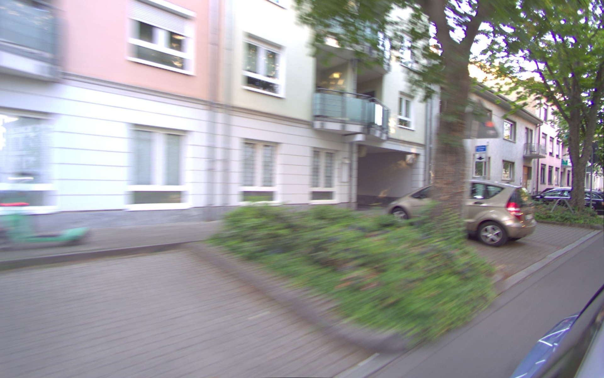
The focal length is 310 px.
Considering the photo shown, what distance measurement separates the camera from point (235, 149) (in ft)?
30.1

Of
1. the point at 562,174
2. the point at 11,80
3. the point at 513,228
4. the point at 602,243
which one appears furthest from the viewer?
the point at 562,174

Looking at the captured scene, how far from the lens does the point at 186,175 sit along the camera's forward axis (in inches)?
331

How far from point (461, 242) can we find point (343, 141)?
18.8ft

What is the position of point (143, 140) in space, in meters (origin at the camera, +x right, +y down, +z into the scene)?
(-3.84, -1.07, 7.78)

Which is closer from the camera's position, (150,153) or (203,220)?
(150,153)

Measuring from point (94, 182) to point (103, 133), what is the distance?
1.08 m

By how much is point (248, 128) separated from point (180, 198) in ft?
9.17

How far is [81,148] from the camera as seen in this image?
22.3 ft

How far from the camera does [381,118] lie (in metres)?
12.5

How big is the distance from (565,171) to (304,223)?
150ft

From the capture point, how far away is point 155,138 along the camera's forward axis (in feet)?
25.9

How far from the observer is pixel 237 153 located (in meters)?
9.21

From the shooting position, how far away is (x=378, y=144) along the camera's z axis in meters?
13.5

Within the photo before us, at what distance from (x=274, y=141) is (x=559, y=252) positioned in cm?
794

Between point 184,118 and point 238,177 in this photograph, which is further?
point 238,177

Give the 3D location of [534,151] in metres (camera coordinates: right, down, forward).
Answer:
(22.03, -3.07, 29.13)

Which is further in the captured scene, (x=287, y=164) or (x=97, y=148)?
(x=287, y=164)

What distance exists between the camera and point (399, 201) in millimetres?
9613

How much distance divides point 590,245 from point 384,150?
10.3m

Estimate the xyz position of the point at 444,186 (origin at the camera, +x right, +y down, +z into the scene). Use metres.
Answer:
(2.21, 0.02, 4.73)

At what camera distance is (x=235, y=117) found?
30.0ft

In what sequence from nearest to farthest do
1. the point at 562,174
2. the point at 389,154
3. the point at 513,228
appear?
the point at 513,228
the point at 389,154
the point at 562,174
